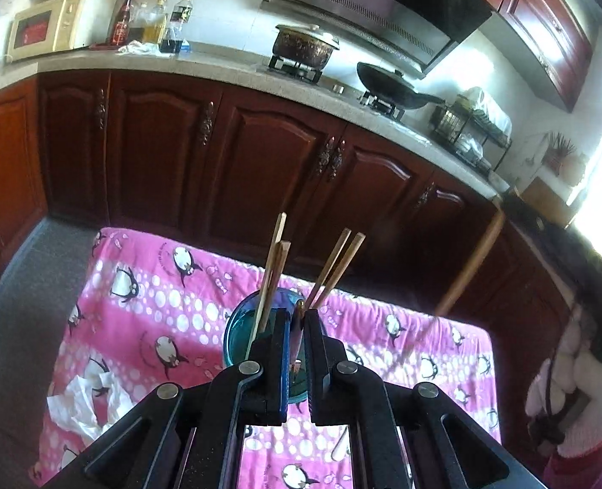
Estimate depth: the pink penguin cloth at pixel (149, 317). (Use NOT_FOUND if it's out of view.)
12.5in
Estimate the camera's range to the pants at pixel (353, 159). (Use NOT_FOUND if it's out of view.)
NOT_FOUND
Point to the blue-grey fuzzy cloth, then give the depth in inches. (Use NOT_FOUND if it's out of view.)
NOT_FOUND
